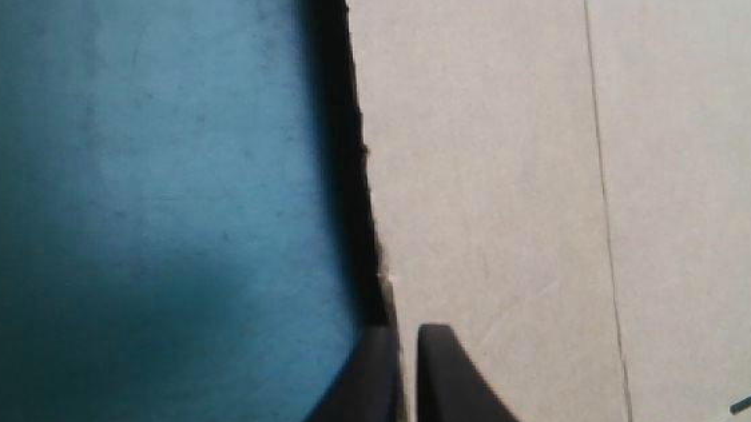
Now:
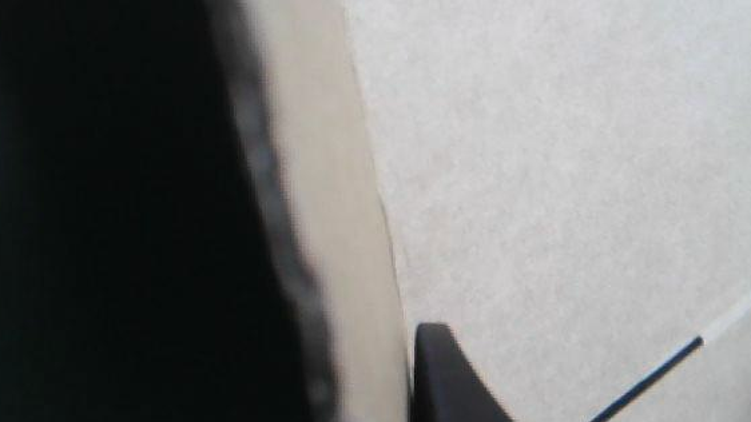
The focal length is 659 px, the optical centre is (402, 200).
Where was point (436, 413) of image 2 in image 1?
on the gripper
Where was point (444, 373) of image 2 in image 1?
on the gripper
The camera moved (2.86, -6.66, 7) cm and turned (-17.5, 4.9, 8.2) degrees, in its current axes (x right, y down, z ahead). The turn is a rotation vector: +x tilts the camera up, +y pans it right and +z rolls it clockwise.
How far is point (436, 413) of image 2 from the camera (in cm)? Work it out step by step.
In image 1: it moves with the camera, so can't triangulate
Estimated depth ~ 8.6 cm
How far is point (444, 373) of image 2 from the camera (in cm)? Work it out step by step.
In image 1: it moves with the camera, so can't triangulate
Estimated depth ~ 9.6 cm
